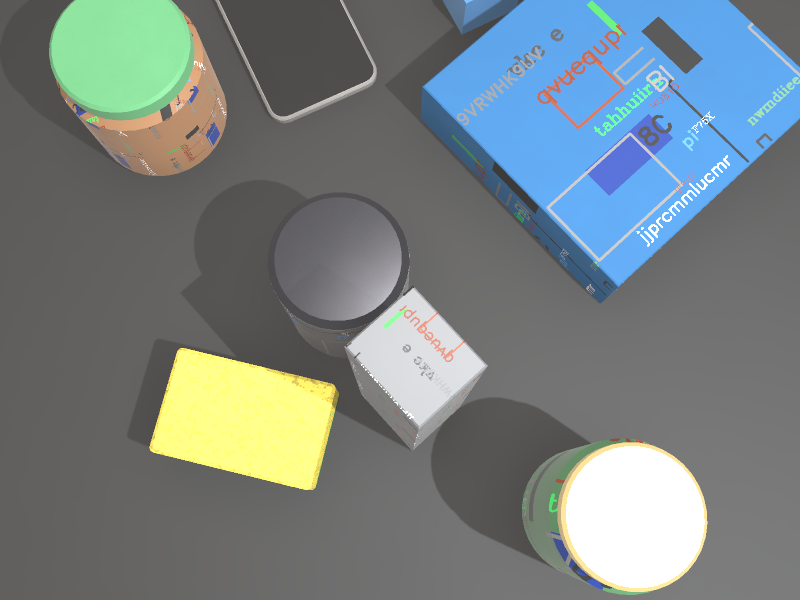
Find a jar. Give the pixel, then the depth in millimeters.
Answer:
[139,82], 521 millimeters

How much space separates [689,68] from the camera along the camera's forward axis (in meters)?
0.579

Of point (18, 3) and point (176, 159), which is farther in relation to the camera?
point (18, 3)

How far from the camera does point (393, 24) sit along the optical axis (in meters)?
0.640

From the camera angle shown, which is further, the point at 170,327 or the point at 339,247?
the point at 170,327

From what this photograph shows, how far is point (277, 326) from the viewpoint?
0.599 m

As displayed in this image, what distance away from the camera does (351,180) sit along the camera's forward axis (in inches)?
24.33

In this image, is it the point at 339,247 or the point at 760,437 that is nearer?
the point at 339,247

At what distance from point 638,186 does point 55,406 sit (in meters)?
0.378

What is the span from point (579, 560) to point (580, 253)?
191mm

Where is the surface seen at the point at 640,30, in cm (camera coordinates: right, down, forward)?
(14.7, -16.5, 58.4)

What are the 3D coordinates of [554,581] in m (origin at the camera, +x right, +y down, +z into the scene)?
(0.092, 0.167, 0.568)

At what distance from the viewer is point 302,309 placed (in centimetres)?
48.9

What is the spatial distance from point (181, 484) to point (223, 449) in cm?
5.5

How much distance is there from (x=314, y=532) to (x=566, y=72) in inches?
12.45

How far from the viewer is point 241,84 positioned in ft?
2.071

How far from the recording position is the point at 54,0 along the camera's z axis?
643 millimetres

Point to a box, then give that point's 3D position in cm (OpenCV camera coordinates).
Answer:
[413,367], at (0.6, 2.8, 39.8)

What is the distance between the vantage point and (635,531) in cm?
44.7
